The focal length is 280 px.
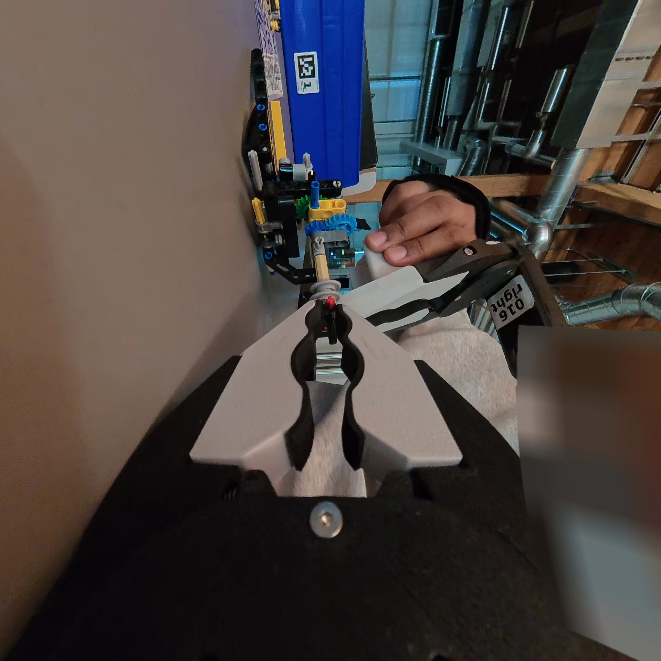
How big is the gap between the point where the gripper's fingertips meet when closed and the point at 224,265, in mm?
57

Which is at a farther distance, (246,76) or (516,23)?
(516,23)

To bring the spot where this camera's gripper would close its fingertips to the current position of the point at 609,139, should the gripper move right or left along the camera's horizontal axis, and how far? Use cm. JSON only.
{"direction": "right", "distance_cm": 206.8}

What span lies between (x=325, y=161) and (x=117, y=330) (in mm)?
465

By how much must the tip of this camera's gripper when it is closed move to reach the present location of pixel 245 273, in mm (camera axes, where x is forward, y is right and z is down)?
(8, -50, -19)

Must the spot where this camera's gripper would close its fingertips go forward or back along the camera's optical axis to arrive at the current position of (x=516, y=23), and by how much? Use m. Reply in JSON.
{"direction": "forward", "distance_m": 3.062}

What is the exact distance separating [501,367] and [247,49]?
13.99 inches

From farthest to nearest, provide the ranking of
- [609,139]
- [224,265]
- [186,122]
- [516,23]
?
[516,23] > [609,139] > [224,265] > [186,122]

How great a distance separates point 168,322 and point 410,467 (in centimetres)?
7.8

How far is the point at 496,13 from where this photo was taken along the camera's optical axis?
3286mm

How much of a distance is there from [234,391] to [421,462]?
5.3 cm

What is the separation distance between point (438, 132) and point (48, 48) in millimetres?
6243

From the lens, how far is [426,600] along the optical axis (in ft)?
0.135

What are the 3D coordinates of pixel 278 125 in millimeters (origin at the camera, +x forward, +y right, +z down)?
(227, -43, -168)

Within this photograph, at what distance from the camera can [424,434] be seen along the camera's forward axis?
69 millimetres

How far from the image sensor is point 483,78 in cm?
355.1

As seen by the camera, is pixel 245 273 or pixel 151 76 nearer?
pixel 151 76

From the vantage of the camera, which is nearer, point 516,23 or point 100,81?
point 100,81

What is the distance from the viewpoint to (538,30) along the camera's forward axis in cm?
301.0

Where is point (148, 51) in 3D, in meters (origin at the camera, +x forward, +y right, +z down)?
(0.079, -0.052, -0.079)

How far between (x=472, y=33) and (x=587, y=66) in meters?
2.968

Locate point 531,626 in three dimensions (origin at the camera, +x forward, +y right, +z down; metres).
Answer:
(0.039, 0.028, 0.042)

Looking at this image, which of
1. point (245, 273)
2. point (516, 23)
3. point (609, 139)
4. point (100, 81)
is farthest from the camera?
point (516, 23)

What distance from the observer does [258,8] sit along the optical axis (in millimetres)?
222

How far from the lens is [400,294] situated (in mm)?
176

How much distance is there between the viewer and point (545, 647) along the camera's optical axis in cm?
3.8

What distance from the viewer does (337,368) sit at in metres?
3.129
